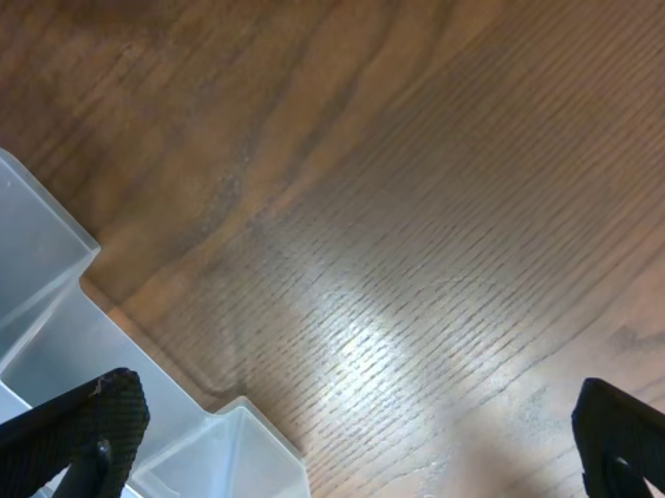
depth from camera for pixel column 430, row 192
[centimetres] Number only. 21.3
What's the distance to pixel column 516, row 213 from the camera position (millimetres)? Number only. 220
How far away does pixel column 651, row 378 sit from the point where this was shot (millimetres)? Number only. 259
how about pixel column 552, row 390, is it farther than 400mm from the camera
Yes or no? No.
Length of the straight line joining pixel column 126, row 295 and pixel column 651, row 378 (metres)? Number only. 0.298
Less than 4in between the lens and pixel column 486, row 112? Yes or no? No.
